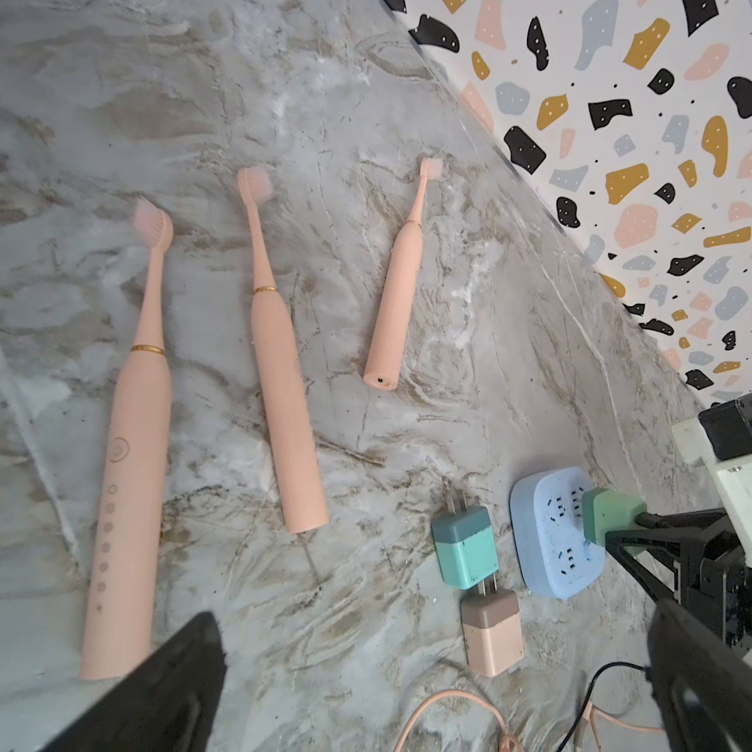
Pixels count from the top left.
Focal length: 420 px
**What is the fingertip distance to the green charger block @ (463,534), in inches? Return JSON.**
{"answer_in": 8.3}

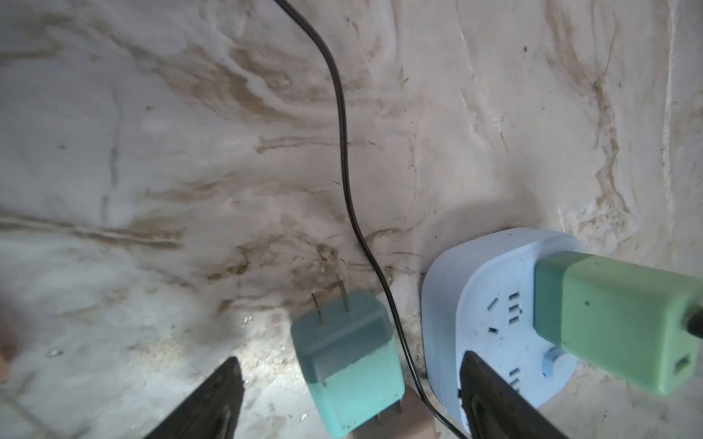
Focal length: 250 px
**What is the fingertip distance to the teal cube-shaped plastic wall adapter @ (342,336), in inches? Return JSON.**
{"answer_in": 0.4}

